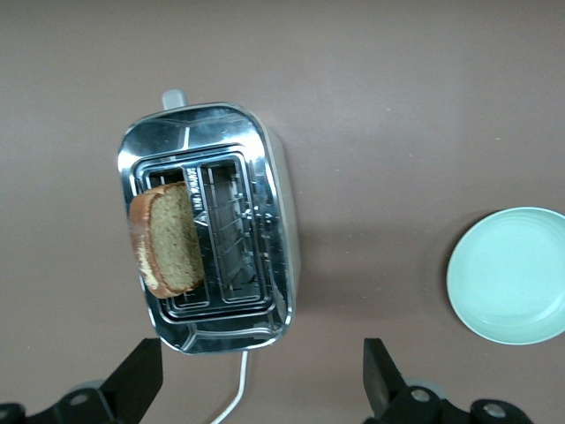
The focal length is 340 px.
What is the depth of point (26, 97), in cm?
51.6
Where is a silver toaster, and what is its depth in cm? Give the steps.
Location: (213, 230)
Edge pixels: (189, 106), (238, 350)
Apparent span = sqrt((238 - 189)^2 + (350 - 106)^2) = 249 px
Real span ≈ 24.3 cm
Depth = focal length * real span / apparent span = 340 * 24.3 / 249 = 33.2 cm
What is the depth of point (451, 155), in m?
0.481
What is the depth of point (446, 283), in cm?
50.5
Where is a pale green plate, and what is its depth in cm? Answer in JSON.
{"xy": [516, 276], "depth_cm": 49.1}
